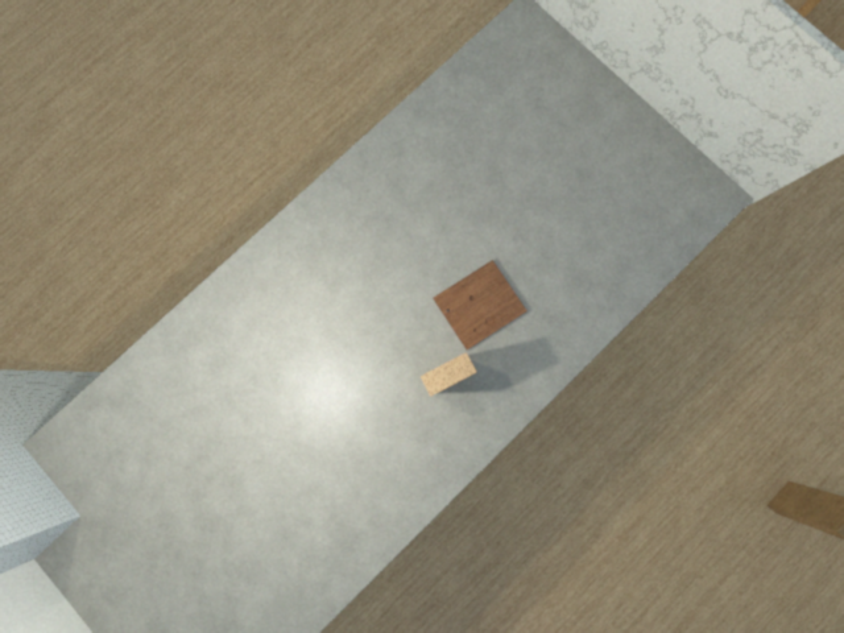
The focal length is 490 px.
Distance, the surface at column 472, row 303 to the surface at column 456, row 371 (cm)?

26.0

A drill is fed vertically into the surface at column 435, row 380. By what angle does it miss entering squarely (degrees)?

0

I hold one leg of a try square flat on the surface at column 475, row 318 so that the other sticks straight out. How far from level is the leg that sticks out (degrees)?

90

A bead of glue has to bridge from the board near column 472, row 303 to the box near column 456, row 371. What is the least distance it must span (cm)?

2.1

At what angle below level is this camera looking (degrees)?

83

